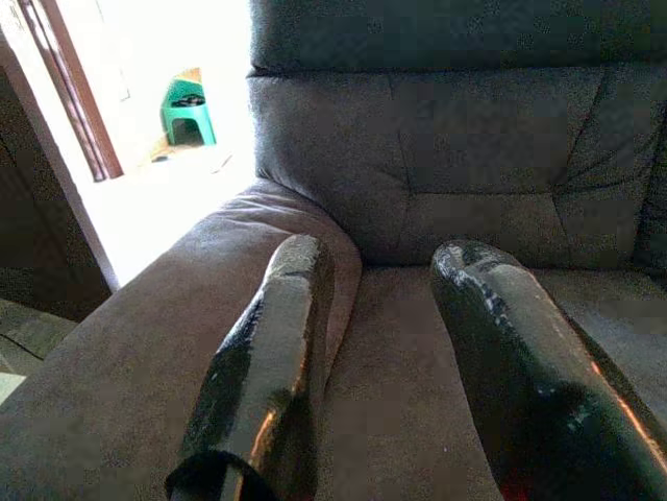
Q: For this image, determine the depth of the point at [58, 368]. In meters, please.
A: 0.397 m.
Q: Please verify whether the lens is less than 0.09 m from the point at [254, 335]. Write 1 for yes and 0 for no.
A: 1
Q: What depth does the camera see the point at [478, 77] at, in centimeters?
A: 65.2 cm.
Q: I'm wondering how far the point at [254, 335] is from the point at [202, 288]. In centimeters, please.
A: 45.2 cm.
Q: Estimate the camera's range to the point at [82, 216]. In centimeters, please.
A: 106.8 cm.
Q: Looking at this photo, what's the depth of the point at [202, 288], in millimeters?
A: 490 mm.
